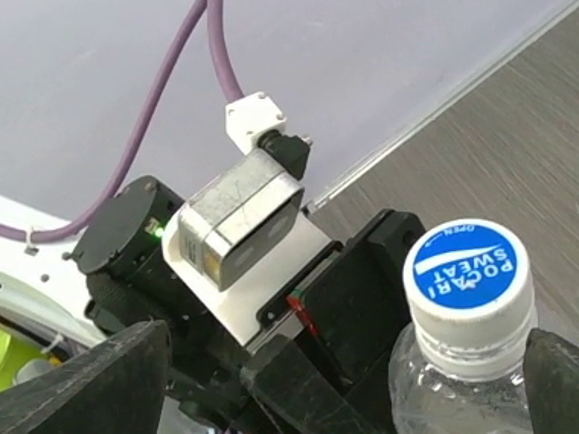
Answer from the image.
**Question:** What depth does the camera see the blue-and-white cap near (468, 277) at?
**Answer:** 147mm

**Question:** If I'm looking through this camera, how far away is the spot at (186, 67)?
**Answer:** 765mm

**Question:** How distant is the blue-and-white cap near (468, 277) from the spot at (186, 67)?
**Answer:** 662mm

**Question:** Give an estimate of the distance between the spot at (474, 61) and the spot at (447, 410).
**Answer:** 754mm

**Question:** Which object, the spot at (447, 416) or the spot at (311, 133), has more distance to the camera?
**Answer:** The spot at (311, 133)

